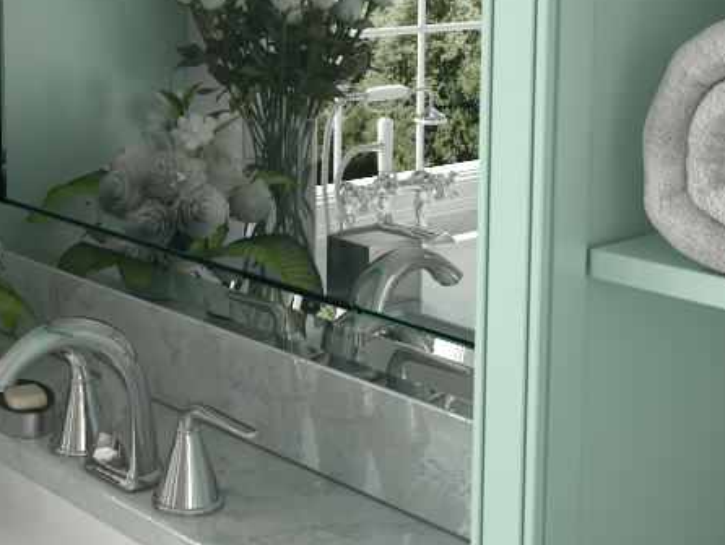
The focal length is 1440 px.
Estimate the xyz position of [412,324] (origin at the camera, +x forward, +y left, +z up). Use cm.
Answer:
(162, -5, -6)

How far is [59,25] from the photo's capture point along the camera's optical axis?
2038mm

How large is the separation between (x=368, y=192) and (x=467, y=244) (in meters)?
0.15

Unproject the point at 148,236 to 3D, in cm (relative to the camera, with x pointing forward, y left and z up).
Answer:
(195, 29, 5)

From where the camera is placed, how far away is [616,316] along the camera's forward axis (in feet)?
3.17

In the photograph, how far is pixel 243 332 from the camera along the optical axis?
1814 millimetres

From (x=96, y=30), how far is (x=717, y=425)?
1.17 metres

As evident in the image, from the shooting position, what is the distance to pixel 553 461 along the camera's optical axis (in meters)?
0.94

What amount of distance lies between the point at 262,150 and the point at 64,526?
1.68 feet

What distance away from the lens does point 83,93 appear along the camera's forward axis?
2.02 meters

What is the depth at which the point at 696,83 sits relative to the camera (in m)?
0.85

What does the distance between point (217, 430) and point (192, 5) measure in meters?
0.55

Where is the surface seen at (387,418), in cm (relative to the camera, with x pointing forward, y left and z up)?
(165, -3, -16)

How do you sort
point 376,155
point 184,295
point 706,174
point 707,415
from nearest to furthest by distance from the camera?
point 706,174 → point 707,415 → point 376,155 → point 184,295

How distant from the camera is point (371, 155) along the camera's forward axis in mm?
1618

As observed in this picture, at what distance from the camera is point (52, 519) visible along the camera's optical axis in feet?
5.85

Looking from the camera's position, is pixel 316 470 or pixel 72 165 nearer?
pixel 316 470

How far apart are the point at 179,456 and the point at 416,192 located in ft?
1.29

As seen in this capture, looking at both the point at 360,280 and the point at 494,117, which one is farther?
the point at 360,280

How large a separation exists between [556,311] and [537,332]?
0.7 inches

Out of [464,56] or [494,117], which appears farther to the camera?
[464,56]

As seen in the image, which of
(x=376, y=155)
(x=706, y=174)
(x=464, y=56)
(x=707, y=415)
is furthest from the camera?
(x=376, y=155)

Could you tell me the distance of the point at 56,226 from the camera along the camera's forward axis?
6.88 ft
